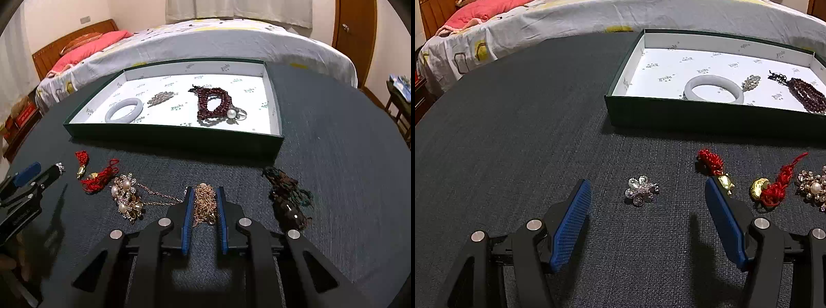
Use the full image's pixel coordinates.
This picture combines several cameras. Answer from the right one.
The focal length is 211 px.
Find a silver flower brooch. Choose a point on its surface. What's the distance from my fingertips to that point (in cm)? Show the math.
Where the fingertips would meet: pixel (647, 183), depth: about 13.1 cm
Silver flower brooch: pixel (641, 190), depth: about 13.9 cm
Ahead = object depth - fingertip depth = 13.9 - 13.1 = 0.8 cm
Right of the fingertips: about -0.4 cm
Down from the fingertips: about 0.8 cm
Straight-line distance = sqrt(ahead^2 + right^2 + down^2) = sqrt(0.8^2 + (-0.4)^2 + 0.8^2) = 1.2 cm
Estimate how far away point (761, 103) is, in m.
0.221
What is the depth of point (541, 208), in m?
0.136
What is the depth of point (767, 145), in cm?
17.4
